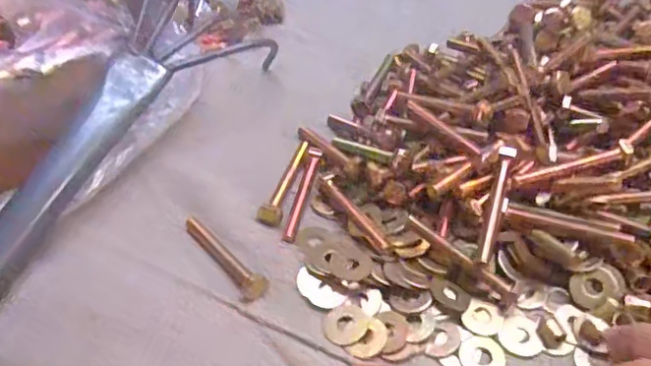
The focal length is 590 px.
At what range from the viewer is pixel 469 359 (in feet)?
0.897

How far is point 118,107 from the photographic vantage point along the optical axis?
0.335m

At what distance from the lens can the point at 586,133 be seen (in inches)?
13.47

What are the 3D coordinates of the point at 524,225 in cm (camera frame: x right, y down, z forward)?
(10.4, 2.2, 30.7)

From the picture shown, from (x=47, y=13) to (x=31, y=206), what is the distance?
115 mm

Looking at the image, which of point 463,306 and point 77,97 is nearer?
point 463,306

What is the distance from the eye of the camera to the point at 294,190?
0.345 metres

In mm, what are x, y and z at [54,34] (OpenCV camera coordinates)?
(-156, -85, 339)

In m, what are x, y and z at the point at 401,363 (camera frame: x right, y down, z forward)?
(0.035, 0.084, 0.273)

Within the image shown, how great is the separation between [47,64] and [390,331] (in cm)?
23.7

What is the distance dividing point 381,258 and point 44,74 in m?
0.214

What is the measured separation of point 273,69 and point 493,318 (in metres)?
0.246

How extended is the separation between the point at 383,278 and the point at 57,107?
214 mm

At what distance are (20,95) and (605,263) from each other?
0.327m

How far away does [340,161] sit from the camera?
354mm

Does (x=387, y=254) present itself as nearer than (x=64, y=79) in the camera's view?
Yes

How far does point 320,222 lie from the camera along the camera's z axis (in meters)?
0.335

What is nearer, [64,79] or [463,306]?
[463,306]

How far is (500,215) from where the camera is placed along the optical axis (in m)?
0.296

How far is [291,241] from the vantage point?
0.321 metres

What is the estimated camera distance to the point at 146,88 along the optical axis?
0.345 meters
